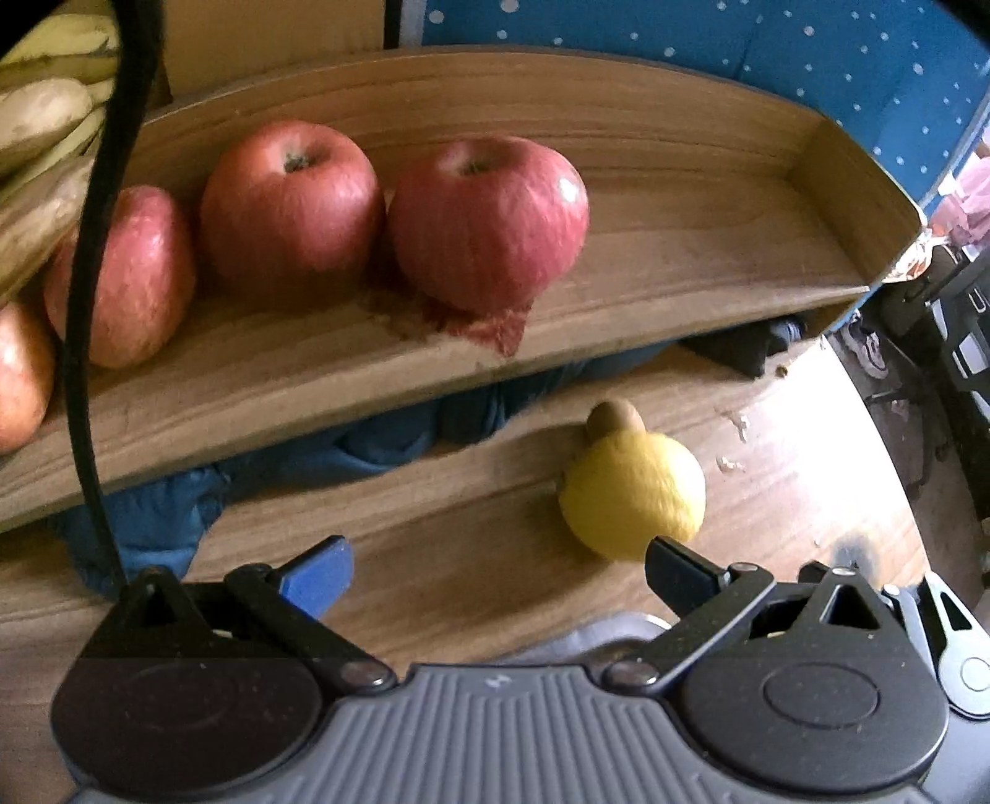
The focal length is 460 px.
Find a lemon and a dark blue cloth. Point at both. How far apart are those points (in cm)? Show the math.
Lemon: pixel (637, 487), depth ≈ 16.5 cm
Dark blue cloth: pixel (159, 520), depth ≈ 14.2 cm
Difference across the image ≈ 18.6 cm
Depth difference = 16.5 - 14.2 = 2.3 cm
Distance = √(difference across the image² + depth difference²) = √(18.6² + 2.3²) = 18.7 cm
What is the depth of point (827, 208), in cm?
23.4
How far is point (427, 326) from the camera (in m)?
0.160
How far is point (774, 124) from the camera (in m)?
0.204
